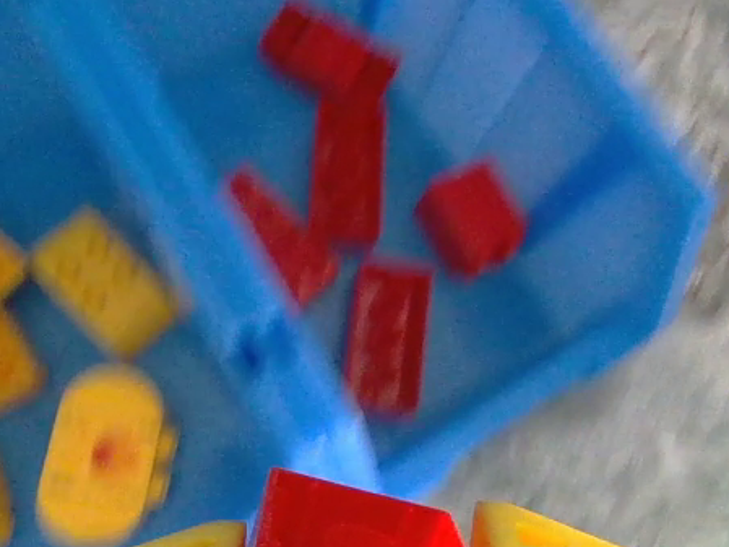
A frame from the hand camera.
<question>How far does point (379, 408) sit from the red lego located at (359, 539)?
a: 37 cm b: 18 cm c: 8 cm d: 4 cm</question>
<answer>b</answer>
<question>Quick one: point (513, 104) nearer the lens than the red lego located at (359, 539)?
a: No b: Yes</question>
<answer>a</answer>
<question>Measure point (512, 443) to point (23, 38), straight line.
a: 135 cm b: 78 cm c: 45 cm d: 26 cm</question>
<answer>d</answer>
<question>Is point (487, 406) less than 54 cm away from where the picture was taken?
a: Yes b: No</question>
<answer>a</answer>
